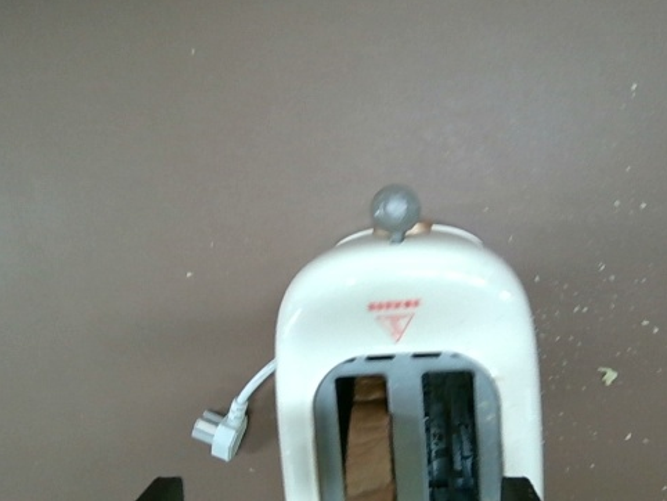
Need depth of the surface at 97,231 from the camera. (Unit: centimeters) Around 43.2 centimeters.
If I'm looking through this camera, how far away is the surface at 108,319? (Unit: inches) The camera is 17.2 inches from the surface at 108,319.
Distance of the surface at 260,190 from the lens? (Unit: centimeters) About 41.1 centimeters.
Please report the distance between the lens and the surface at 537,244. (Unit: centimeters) Estimated at 38.5 centimeters.
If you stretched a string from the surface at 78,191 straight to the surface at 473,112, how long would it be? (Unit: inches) approx 12.0 inches
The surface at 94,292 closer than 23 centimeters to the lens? nope
